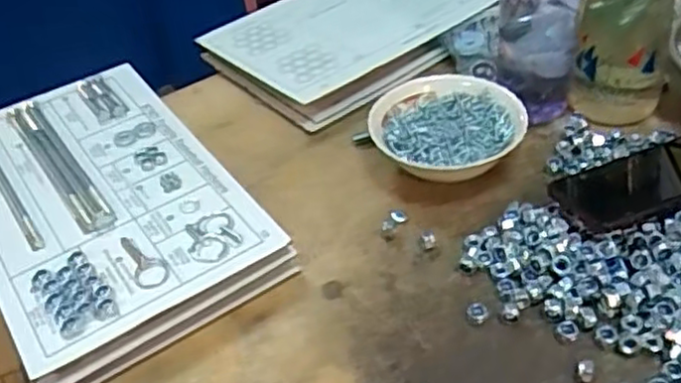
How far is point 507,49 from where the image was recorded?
0.75 m

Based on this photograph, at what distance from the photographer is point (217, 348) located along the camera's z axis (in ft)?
1.86

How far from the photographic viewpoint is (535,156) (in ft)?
2.36

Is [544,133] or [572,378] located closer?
[572,378]

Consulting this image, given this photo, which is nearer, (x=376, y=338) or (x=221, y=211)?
(x=376, y=338)

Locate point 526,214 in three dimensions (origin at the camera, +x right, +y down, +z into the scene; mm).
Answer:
(163, 20, 621)

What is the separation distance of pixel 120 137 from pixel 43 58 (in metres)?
0.92

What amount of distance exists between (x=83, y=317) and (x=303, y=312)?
0.17 m

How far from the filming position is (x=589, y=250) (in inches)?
22.70

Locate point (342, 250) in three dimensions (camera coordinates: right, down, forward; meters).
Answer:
(0.002, 0.053, 0.641)

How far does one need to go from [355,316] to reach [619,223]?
0.758ft

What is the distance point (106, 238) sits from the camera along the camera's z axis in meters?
0.62

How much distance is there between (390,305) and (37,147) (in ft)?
1.35

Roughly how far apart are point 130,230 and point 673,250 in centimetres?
45.5

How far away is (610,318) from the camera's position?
0.54 metres

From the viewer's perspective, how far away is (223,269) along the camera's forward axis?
1.914 ft

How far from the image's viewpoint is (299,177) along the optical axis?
725 mm

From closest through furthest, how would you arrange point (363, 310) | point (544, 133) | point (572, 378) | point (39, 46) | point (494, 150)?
1. point (572, 378)
2. point (363, 310)
3. point (494, 150)
4. point (544, 133)
5. point (39, 46)

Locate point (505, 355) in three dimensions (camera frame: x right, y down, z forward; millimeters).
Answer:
(126, 125, 540)

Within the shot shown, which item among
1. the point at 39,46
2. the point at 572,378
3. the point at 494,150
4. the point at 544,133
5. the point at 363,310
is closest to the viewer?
the point at 572,378

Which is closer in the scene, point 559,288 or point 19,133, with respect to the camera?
point 559,288

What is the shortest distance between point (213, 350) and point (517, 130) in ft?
1.10

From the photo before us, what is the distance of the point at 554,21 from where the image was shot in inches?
29.06
